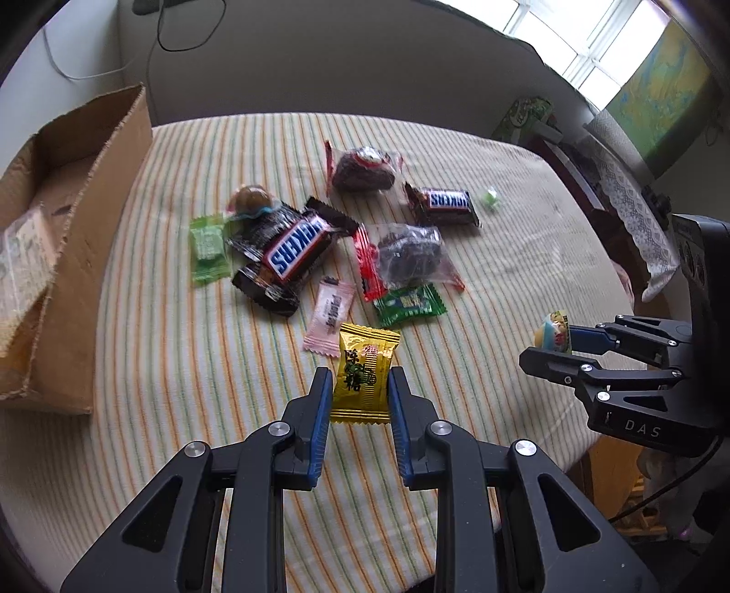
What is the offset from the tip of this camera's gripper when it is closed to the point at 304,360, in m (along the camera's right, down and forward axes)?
(-0.030, -0.004, 0.018)

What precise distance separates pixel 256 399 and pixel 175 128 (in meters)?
0.270

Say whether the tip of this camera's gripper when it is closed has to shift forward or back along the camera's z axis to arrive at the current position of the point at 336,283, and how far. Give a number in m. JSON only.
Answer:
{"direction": "forward", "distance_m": 0.045}

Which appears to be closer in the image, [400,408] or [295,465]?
[295,465]

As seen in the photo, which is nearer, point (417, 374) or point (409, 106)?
point (417, 374)

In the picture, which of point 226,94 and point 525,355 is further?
point 226,94

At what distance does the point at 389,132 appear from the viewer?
0.269 m

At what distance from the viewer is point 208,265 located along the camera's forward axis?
0.506 feet

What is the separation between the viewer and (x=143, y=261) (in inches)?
5.62

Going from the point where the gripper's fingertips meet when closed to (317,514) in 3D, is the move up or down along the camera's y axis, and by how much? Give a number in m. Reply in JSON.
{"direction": "down", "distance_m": 0.075}

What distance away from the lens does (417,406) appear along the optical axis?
9.0 centimetres

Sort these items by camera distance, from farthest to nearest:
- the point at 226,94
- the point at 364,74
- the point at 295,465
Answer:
the point at 364,74
the point at 226,94
the point at 295,465

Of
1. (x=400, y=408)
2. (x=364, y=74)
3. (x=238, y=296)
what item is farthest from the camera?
(x=364, y=74)

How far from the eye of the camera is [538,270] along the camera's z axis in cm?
24.3

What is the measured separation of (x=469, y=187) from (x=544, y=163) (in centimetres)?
27.3

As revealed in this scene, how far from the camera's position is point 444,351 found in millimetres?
176

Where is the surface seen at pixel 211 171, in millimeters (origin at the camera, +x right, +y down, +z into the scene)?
(-118, -107, 185)

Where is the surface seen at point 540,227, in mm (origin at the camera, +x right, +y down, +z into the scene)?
(219, -92, 278)

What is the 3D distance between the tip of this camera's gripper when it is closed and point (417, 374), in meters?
0.050

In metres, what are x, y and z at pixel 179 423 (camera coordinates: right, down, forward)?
(-0.094, 0.063, 0.114)

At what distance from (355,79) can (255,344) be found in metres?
0.677

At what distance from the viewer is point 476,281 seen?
0.686 ft

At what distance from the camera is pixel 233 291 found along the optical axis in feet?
0.506

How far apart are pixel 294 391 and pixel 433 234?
13.4cm

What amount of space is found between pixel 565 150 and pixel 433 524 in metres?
1.176

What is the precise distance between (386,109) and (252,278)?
0.710 m

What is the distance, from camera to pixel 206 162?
18.7 cm
